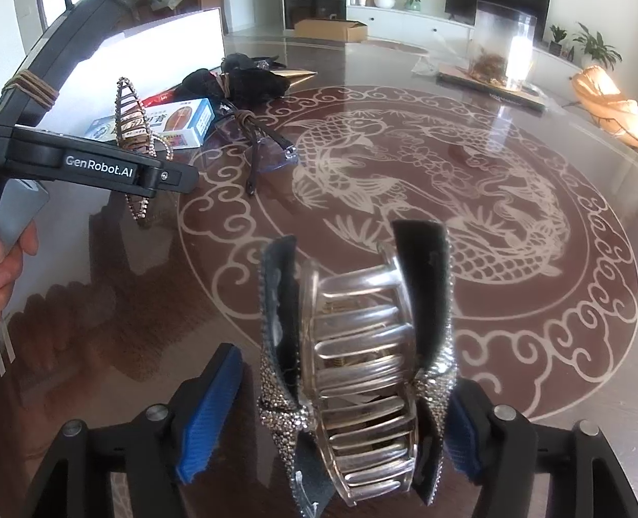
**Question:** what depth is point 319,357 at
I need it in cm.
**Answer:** ~7 cm.

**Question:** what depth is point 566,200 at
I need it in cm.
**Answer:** ~19 cm.

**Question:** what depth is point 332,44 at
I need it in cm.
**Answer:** ~49 cm.

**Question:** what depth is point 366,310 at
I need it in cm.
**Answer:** ~7 cm.

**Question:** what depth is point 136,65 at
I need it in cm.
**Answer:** ~30 cm.

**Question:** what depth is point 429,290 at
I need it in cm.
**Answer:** ~7 cm.

